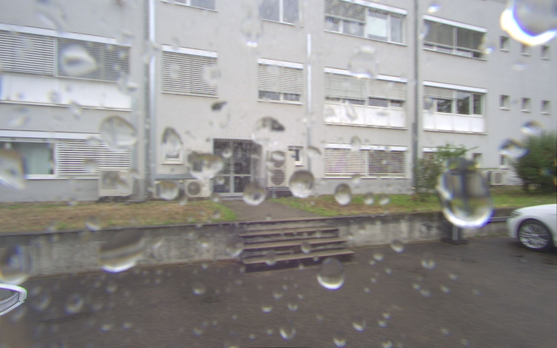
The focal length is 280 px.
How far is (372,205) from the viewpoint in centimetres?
809

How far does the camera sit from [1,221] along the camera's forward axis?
514 cm

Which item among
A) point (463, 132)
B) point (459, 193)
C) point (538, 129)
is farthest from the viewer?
point (538, 129)

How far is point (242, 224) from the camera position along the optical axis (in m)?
5.22

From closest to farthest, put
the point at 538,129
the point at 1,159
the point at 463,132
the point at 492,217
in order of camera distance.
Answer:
the point at 492,217, the point at 1,159, the point at 463,132, the point at 538,129

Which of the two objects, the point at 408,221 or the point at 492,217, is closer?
the point at 408,221

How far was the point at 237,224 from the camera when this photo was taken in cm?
523

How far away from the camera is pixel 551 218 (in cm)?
555

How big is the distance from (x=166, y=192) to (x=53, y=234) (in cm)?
527

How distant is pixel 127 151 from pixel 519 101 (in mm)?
19527

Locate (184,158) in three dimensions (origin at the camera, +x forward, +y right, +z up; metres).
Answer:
(10.16, -3.36, 0.72)

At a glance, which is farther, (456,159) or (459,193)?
(456,159)

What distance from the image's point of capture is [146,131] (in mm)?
9710

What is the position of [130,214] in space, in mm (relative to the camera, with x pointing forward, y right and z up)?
(6053, -3158, -716)

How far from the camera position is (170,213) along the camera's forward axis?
19.6ft

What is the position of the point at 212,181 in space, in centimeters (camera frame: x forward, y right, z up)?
(1045, -243, -9)

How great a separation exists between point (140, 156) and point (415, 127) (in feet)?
38.9

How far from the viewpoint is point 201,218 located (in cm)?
566

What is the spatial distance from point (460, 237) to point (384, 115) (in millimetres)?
7861

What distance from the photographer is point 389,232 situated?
629 cm

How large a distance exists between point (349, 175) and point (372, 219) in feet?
21.2

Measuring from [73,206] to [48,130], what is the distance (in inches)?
112

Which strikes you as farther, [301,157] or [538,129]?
[538,129]
